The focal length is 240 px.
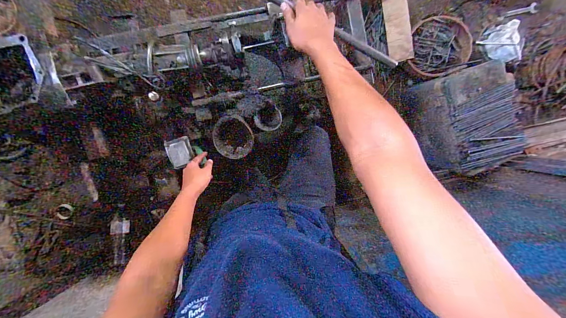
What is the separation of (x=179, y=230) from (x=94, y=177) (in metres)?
0.445

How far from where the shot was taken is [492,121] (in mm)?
1157

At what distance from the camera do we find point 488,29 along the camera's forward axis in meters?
1.351

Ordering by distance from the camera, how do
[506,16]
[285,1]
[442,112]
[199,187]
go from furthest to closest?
[506,16], [442,112], [199,187], [285,1]

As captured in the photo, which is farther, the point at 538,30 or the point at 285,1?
the point at 538,30

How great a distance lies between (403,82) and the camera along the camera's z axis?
1.378m

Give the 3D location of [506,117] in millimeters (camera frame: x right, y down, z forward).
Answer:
(1063, -196, 1162)

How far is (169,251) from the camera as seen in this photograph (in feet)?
1.332

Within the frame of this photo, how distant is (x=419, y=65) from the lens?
129.9 centimetres

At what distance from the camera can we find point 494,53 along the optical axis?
4.403ft

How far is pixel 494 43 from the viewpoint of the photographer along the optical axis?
1336mm

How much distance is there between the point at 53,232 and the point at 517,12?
2354mm

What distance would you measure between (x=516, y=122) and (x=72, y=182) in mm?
1814

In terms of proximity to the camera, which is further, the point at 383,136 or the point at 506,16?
the point at 506,16

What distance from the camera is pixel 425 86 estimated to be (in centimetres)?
126.6

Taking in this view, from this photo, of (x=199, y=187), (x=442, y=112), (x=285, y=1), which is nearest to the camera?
(x=285, y=1)

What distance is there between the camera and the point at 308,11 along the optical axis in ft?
1.502

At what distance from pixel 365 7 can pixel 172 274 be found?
1467mm

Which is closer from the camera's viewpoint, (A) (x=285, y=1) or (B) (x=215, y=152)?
(A) (x=285, y=1)

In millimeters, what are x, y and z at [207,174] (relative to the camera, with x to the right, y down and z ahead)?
(-187, 39, 603)

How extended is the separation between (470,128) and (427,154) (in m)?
0.229

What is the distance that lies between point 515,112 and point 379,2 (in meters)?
0.861

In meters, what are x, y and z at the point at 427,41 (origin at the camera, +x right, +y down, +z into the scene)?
(0.748, -0.605, 1.264)
